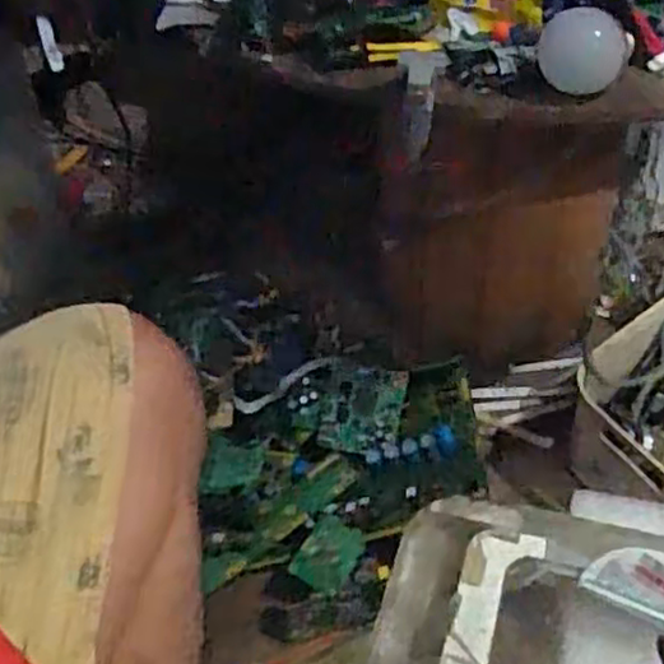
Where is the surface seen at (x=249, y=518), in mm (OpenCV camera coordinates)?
(-79, 183, 910)

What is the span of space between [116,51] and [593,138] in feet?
2.562

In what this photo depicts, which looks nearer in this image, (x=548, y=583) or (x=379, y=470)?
(x=548, y=583)

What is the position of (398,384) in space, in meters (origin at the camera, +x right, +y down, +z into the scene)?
(0.075, 0.054, 0.936)

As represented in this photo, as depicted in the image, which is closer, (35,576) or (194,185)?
(35,576)

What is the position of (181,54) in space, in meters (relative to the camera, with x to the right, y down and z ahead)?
(-0.229, -0.429, 1.291)

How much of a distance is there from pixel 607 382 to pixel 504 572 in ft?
1.292

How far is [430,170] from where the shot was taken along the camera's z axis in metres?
1.030

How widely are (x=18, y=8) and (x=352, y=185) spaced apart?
574 millimetres

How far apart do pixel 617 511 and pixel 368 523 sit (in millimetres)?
377

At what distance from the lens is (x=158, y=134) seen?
1.415 m

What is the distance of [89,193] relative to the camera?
151.0 cm

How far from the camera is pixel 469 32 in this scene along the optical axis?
0.707m

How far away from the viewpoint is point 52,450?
0.451m

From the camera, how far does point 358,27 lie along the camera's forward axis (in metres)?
0.687

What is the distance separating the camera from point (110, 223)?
4.984 feet

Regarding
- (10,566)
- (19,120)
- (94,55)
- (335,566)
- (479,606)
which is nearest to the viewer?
(10,566)

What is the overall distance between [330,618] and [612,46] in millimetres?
591

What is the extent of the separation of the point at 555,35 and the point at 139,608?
1.503 feet

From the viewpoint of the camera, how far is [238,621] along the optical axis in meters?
0.878

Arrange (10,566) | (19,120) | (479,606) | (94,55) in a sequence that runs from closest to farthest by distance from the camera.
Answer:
(10,566) < (479,606) < (94,55) < (19,120)

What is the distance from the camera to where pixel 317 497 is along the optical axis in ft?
3.020

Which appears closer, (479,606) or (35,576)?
(35,576)
